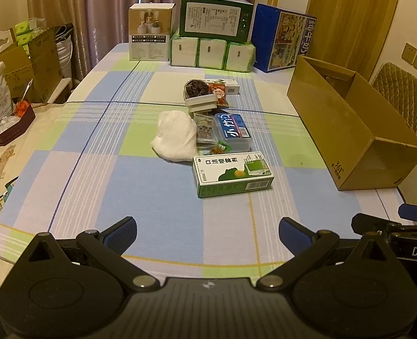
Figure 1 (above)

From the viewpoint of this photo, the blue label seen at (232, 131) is 380 millimetres away.
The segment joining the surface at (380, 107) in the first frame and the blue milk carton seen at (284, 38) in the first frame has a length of 370 millimetres.
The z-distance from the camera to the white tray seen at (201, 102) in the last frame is 406 millimetres.
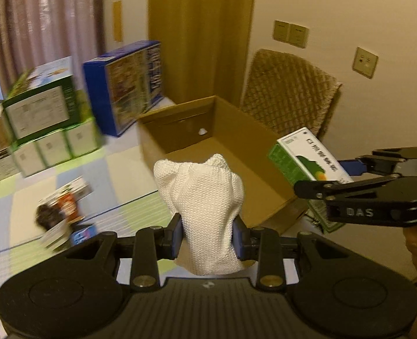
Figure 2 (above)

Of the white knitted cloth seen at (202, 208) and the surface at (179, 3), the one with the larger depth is the surface at (179, 3).
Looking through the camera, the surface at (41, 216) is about 330 millimetres away.
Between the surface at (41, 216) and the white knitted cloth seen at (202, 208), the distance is 384 millimetres.
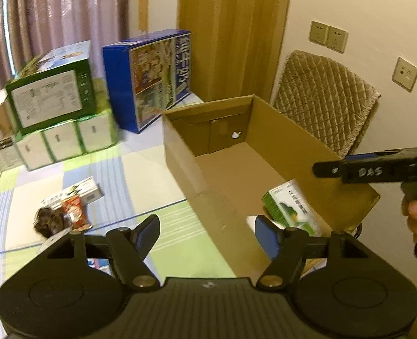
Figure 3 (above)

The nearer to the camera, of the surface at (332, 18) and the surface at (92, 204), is the surface at (92, 204).
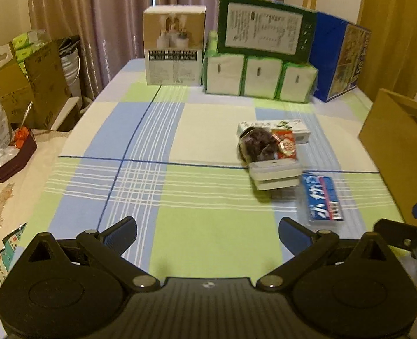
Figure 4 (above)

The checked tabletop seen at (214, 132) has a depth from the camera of 372 millimetres.
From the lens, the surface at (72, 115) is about 1082 millimetres away.
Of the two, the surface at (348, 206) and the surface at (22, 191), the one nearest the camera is the surface at (348, 206).
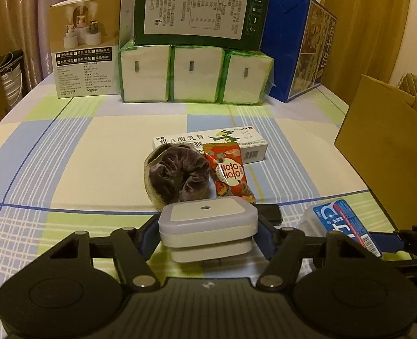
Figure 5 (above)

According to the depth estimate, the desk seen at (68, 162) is 218 millimetres from the camera.
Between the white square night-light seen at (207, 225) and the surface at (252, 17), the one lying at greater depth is the surface at (252, 17).
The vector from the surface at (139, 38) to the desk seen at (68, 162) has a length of 202 millimetres.
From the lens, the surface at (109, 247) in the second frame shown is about 80 millimetres away.
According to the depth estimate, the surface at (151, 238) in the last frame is 114 millimetres from the camera.
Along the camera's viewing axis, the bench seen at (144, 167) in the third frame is 451 millimetres out.
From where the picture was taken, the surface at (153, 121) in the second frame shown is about 463 millimetres away.
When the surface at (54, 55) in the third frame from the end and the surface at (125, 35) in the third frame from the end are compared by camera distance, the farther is the surface at (125, 35) in the third frame from the end.
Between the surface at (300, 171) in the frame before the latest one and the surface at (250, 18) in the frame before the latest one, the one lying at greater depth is the surface at (250, 18) in the frame before the latest one.
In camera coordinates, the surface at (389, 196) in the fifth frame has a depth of 206 millimetres.
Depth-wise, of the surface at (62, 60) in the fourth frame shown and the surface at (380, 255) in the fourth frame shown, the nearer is the surface at (380, 255) in the fourth frame shown.
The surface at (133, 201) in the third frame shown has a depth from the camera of 384 millimetres.
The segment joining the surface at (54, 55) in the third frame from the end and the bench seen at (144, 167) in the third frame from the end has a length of 386 millimetres.
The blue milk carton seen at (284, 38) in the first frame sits 586 millimetres from the camera.
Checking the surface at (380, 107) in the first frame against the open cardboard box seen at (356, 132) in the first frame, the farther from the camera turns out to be the surface at (380, 107) in the first frame.
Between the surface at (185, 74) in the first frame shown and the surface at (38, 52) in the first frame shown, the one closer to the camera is the surface at (185, 74) in the first frame shown.
